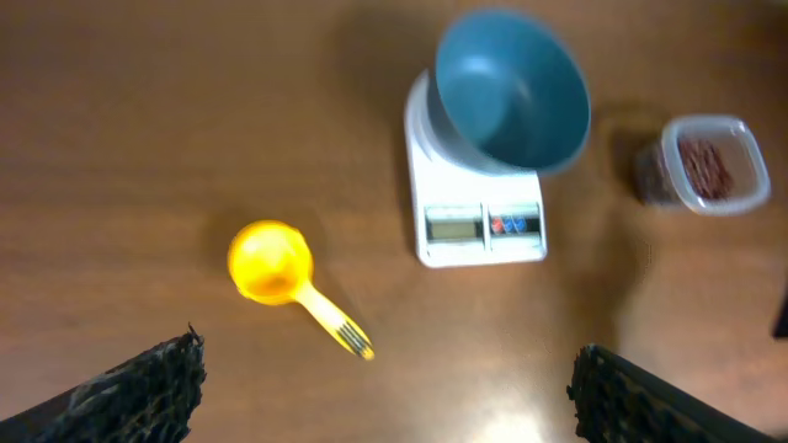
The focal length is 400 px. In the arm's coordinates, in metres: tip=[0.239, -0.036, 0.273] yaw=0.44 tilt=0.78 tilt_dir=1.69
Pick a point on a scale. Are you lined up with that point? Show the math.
Scale: pixel (477, 196)
Going straight down, the gripper lands at: (297, 342)
Offset right in the picture ~ 0.174 m
Offset up in the picture ~ 0.150 m
Picture right, in the arm's axes = (cos(yaw), sin(yaw)) = (cos(0.44), sin(0.44)) = (0.905, 0.426)
Picture up, in the arm's axes = (-sin(yaw), cos(yaw)) = (-0.426, 0.905)
Move = offset right * picture right + offset up * picture up = 0.174 * (0.905, 0.426) + 0.150 * (-0.426, 0.905) = (0.094, 0.210) m
New position = tip + move = (0.239, -0.036) + (0.094, 0.210) = (0.333, 0.174) m
Distance to move = sqrt(0.094**2 + 0.210**2) = 0.230 m
Lined up (within 0.02 m)? 0.230 >= 0.02, so no
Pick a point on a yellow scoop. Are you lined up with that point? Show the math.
Yellow scoop: pixel (269, 257)
Going straight down, the gripper lands at: (297, 342)
Offset right in the picture ~ -0.030 m
Offset up in the picture ~ 0.072 m
Picture right, in the arm's axes = (cos(yaw), sin(yaw)) = (cos(0.44), sin(0.44)) = (0.905, 0.426)
Picture up, in the arm's axes = (-sin(yaw), cos(yaw)) = (-0.426, 0.905)
Move = offset right * picture right + offset up * picture up = -0.030 * (0.905, 0.426) + 0.072 * (-0.426, 0.905) = (-0.058, 0.052) m
New position = tip + move = (0.239, -0.036) + (-0.058, 0.052) = (0.181, 0.016) m
Distance to move = sqrt((-0.058)**2 + 0.052**2) = 0.078 m
Lined up (within 0.02 m)? 0.078 >= 0.02, so no
